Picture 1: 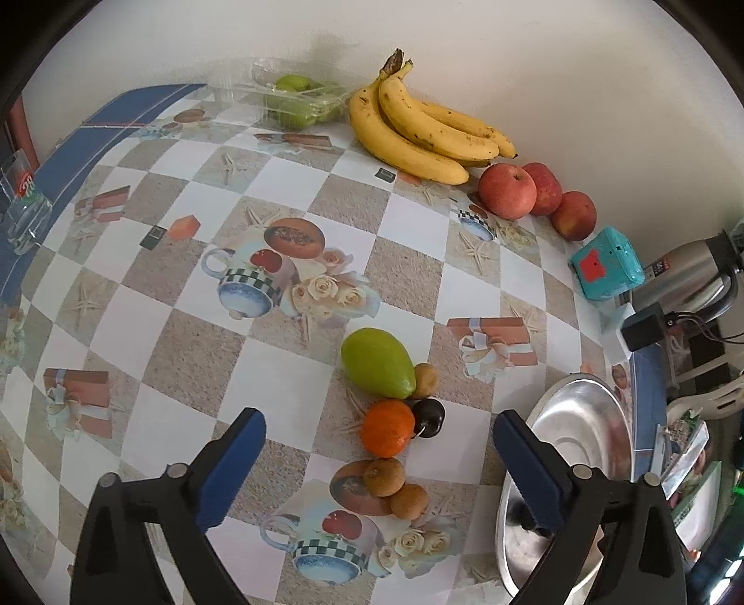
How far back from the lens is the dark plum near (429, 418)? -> 178 mm.
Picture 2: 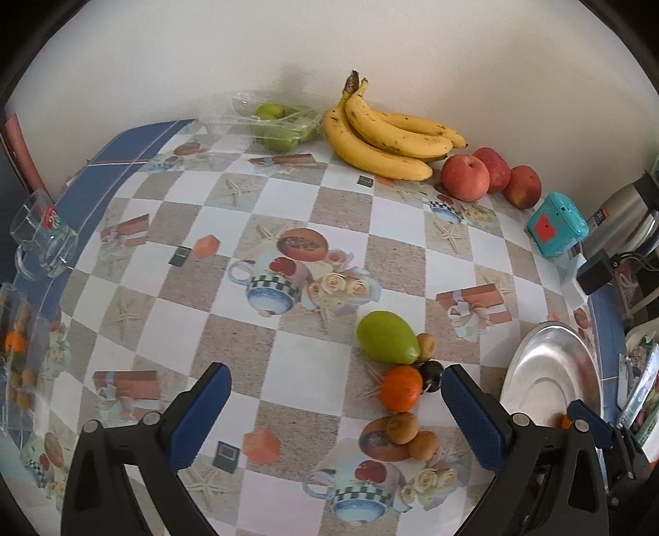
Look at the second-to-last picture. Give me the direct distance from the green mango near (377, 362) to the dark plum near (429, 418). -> 51 mm.
